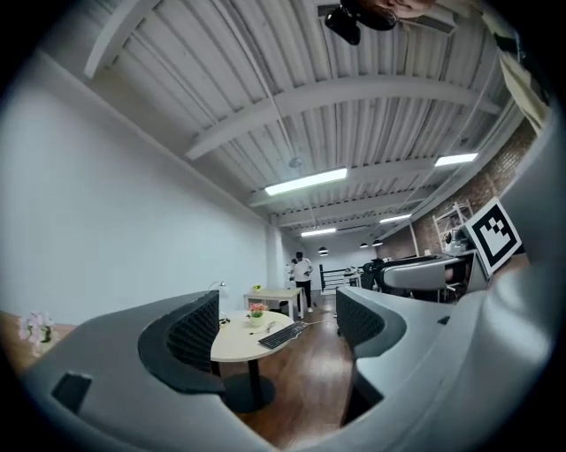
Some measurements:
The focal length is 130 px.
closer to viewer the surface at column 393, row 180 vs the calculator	calculator not visible
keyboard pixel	column 284, row 334
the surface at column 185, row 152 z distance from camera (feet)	5
